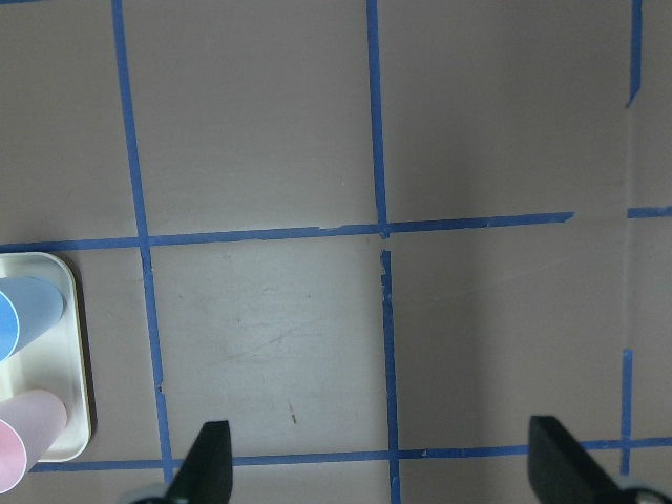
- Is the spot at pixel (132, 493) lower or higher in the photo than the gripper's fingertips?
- Lower
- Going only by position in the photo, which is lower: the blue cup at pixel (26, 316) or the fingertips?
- The fingertips
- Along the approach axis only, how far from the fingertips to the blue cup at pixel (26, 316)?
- 10.4 in
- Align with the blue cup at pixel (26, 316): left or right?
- Left
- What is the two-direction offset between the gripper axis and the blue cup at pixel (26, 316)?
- Left: 11.4 in and down: 1.1 in
